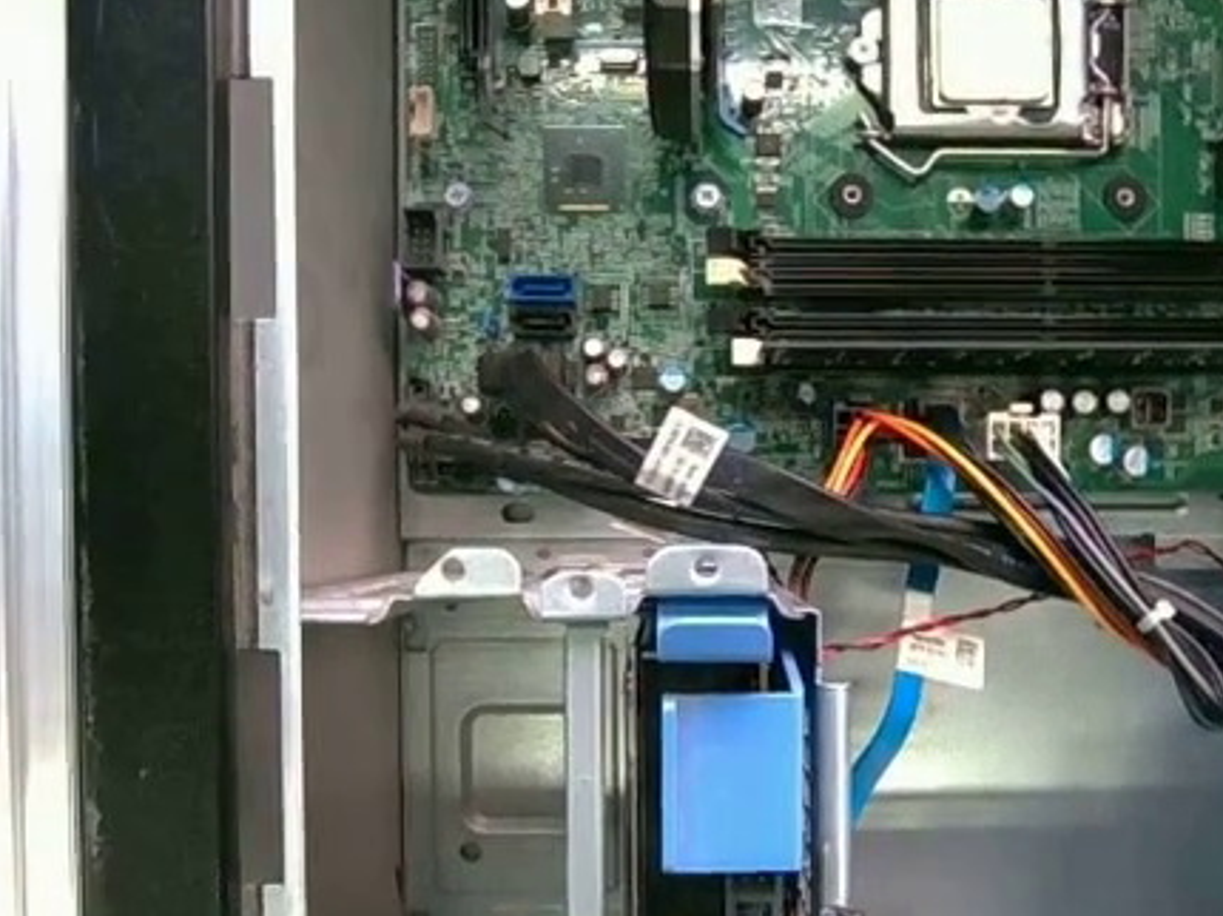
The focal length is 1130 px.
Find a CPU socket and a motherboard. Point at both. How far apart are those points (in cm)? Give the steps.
CPU socket: pixel (979, 58), depth ~ 29.6 cm
Motherboard: pixel (797, 137), depth ~ 30.0 cm
Difference in the image plane ~ 5.2 cm
Depth difference = 30.0 - 29.6 = 0.4 cm
Distance = sqrt(difference in the image plane**2 + depth difference**2) = sqrt(5.2**2 + 0.4**2) = 5.2 cm
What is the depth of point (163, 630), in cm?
14.4
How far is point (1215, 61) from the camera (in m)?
0.303
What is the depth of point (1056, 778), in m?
0.325
